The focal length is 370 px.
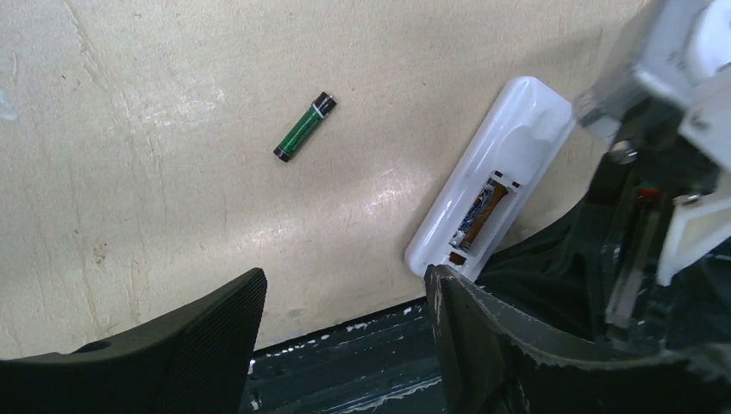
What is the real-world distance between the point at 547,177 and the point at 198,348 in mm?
227

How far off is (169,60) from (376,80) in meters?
0.106

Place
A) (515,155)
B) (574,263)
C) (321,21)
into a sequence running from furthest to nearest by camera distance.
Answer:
(515,155)
(321,21)
(574,263)

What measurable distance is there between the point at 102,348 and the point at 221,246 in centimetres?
15.0

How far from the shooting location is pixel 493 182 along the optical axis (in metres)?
0.214

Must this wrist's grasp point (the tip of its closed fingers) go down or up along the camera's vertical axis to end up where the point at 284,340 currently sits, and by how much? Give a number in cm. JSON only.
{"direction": "down", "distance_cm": 6.2}

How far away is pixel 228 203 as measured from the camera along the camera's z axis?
210 millimetres

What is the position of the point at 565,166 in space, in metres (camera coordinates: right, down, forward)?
(0.127, -0.028, 0.240)

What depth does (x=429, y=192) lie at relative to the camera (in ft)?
0.753

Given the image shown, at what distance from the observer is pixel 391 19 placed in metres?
0.195

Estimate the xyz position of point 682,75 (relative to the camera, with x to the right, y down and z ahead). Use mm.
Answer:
(73, -32, 86)

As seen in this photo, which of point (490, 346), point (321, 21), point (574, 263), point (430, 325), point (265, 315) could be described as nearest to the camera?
point (490, 346)

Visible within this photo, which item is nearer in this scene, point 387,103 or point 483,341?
point 483,341

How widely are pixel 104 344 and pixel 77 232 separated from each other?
0.167 meters

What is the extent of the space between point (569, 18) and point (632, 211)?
0.462ft

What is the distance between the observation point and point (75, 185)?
7.63 inches

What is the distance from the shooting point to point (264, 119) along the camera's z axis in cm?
20.0

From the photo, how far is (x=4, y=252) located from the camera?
198 millimetres

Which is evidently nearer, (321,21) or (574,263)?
(574,263)

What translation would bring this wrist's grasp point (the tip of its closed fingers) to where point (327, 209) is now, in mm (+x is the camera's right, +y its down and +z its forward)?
(-18, -25, 73)

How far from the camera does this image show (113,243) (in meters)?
0.206

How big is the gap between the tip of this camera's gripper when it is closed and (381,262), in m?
0.092

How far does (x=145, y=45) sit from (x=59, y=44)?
3.7 cm

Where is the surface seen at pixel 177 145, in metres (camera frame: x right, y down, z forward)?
(-0.104, -0.035, 0.196)

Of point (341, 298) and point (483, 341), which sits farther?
point (341, 298)

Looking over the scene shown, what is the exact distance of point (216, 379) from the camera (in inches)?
3.69

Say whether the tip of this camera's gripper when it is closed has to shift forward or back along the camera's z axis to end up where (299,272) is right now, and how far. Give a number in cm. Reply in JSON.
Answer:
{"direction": "forward", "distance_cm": 8.3}
